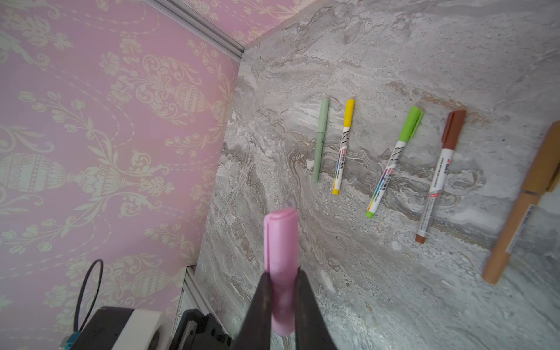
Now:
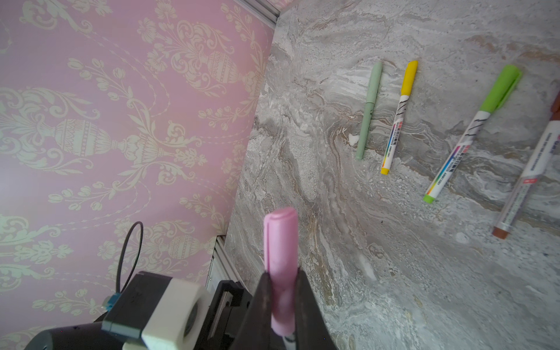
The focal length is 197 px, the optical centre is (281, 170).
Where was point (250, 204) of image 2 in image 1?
[221, 230]
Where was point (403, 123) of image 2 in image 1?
[347, 150]
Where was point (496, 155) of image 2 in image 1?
[413, 175]
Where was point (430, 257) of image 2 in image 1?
[375, 265]
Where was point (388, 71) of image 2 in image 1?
[333, 106]
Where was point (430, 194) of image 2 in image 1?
[370, 210]
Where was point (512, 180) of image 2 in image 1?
[424, 195]
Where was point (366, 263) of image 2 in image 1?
[326, 277]
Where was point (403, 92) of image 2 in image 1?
[345, 124]
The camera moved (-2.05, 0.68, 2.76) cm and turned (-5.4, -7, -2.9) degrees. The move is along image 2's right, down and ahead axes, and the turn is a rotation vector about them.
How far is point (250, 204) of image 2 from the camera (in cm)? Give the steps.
Same point in image 1: (221, 230)
Lens distortion: small
Without the rotation = (221, 230) rotated by (5.4, 7, 2.9) degrees = (245, 206)
Shift in x = 245 - 250 = -5 px, too small to triangulate
Depth ≈ 55.6 cm
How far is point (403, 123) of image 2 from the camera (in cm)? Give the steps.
Same point in image 1: (347, 150)
Lens distortion: small
Without the rotation = (347, 150) rotated by (5.4, 7, 2.9) degrees = (378, 134)
Shift in x = 378 - 403 = -25 px
Pixels from centre = 378 - 281 = 97 px
Depth = (focal length · move right - pixels from centre · move ahead) / shift = (197 · (-2.05) - 97 · 2.76) / (-25) = (-403.85 - 267.72) / (-25) = -671.57 / (-25) = 26.9 cm
